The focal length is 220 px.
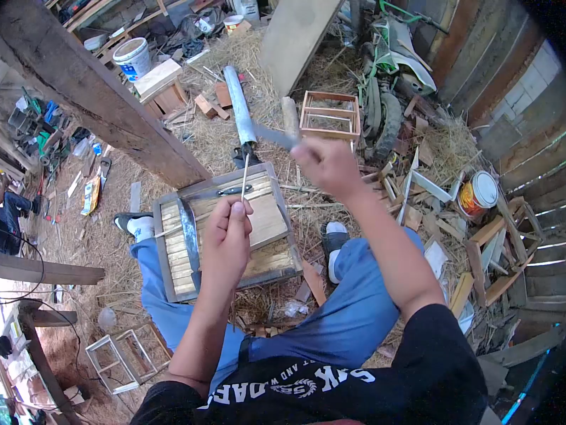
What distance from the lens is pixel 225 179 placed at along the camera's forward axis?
638mm

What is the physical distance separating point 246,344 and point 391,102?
1046 millimetres

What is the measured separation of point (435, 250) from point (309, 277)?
0.647 meters

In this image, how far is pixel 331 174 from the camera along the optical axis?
31.7 centimetres

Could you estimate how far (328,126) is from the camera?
1105 millimetres

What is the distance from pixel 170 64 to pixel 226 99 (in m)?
0.448

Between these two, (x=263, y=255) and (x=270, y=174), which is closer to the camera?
(x=263, y=255)

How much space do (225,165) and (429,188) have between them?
1038 millimetres

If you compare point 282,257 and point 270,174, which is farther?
point 270,174

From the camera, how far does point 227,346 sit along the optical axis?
18.69 inches

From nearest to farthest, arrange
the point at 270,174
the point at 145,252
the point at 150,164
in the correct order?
the point at 150,164, the point at 270,174, the point at 145,252

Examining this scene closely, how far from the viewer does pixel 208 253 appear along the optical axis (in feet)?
0.868

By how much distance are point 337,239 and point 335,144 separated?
62.3 cm

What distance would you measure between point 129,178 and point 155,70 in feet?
2.323

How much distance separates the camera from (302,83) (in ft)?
3.688

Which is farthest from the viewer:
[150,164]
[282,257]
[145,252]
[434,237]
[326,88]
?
[326,88]

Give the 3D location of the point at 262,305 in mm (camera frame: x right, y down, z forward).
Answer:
(-82, 387, 847)

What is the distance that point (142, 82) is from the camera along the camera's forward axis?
93.4 centimetres

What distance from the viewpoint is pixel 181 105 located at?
3.751 feet

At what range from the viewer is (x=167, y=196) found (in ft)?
2.066

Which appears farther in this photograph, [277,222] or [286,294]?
[286,294]

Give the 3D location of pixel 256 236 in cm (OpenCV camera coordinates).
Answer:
(-6.4, 5.9, 52.7)

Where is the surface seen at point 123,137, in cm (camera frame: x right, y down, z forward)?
(-32.4, -15.9, 33.8)
